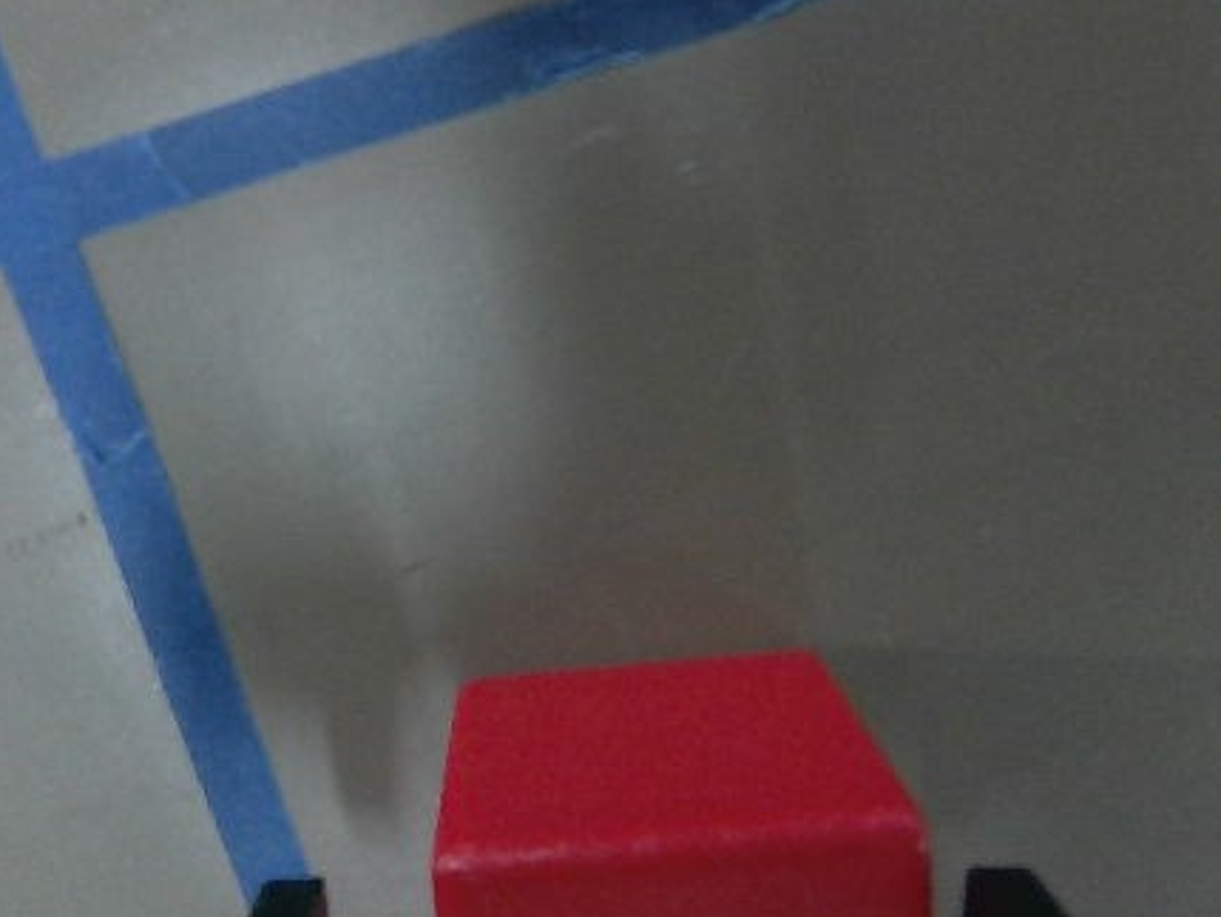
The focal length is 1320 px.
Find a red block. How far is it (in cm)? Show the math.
Position in the image: (685, 853)
Opposite edges: (435, 891), (927, 891)
Apparent size = 927 - 435 = 492 px
True size ~ 4.9 cm
Distance from the camera = focal length * true size / apparent size = 1320 * 4.9 / 492 = 13.1 cm
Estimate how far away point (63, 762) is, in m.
0.18
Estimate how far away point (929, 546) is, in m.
0.17
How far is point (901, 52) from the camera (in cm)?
16.2
